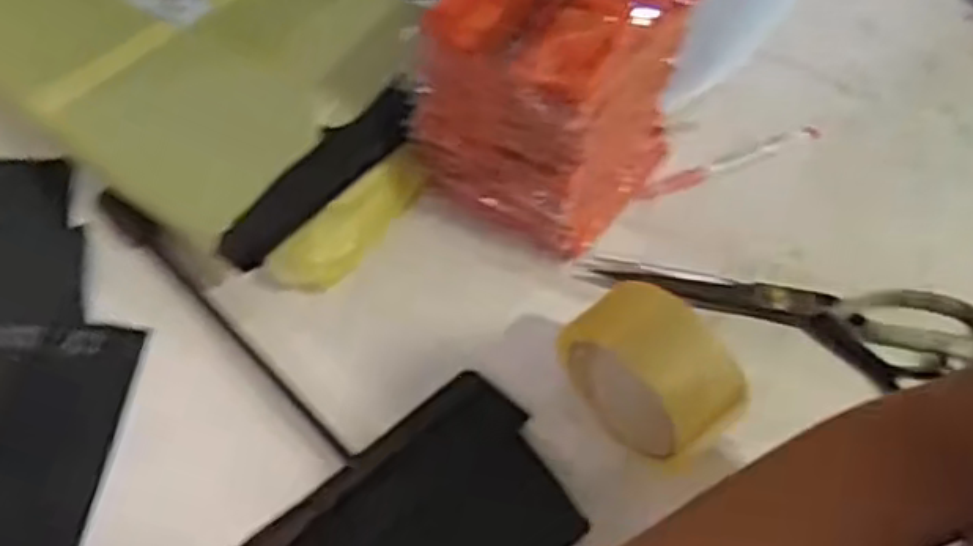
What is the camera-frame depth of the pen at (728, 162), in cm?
68.4
